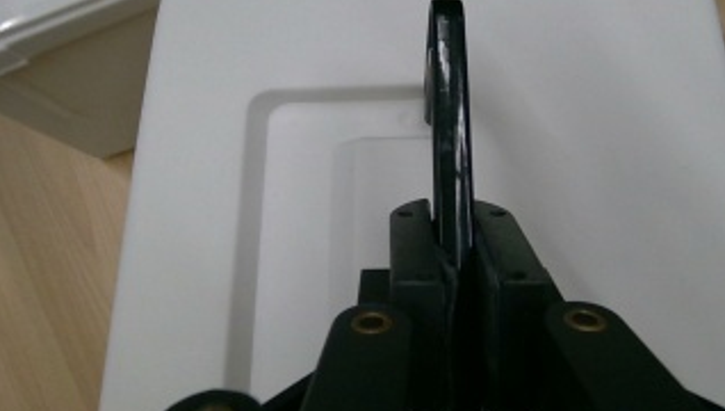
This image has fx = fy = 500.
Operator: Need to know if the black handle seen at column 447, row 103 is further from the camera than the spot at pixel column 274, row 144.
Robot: no
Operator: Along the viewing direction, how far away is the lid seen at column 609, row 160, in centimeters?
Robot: ~14cm
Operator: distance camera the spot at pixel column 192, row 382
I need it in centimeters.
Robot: ~12cm
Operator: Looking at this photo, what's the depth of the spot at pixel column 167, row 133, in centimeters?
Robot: ~15cm
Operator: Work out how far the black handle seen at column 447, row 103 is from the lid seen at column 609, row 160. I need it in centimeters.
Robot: ~7cm
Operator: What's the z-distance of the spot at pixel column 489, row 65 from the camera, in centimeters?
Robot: ~15cm
